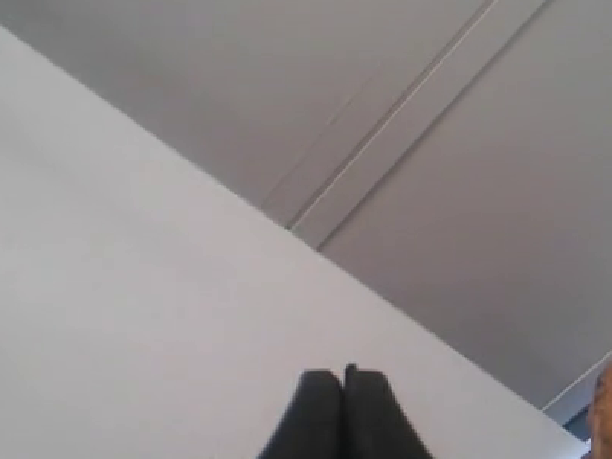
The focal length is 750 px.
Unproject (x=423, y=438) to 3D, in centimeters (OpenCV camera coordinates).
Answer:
(10.2, 18.1, 65.0)

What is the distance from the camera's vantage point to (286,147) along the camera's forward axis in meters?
1.14

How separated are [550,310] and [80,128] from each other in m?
0.91

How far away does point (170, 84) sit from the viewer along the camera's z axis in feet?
3.58

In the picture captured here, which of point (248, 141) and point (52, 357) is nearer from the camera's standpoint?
point (52, 357)

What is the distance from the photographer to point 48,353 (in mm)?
426

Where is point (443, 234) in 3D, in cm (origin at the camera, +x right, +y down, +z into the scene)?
(22.3, 0.7, 120.9)

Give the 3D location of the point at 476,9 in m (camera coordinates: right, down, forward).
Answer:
(0.243, -0.312, 1.061)

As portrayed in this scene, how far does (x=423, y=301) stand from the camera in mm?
1264

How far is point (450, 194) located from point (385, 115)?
0.17 m

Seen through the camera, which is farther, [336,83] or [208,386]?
[336,83]

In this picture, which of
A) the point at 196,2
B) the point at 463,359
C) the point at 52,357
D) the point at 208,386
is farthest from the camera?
the point at 196,2

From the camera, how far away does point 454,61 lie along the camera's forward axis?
109.1 centimetres

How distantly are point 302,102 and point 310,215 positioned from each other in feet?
0.60

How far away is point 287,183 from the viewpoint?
1164mm

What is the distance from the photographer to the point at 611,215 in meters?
1.21

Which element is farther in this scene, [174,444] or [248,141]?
[248,141]

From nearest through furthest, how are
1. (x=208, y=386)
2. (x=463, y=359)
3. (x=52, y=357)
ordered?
(x=52, y=357), (x=208, y=386), (x=463, y=359)

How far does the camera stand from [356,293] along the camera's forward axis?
797 millimetres

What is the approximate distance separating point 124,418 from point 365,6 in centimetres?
77.0

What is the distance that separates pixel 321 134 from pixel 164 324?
25.80 inches

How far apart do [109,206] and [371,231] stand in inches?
26.27

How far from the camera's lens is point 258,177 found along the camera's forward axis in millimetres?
1159
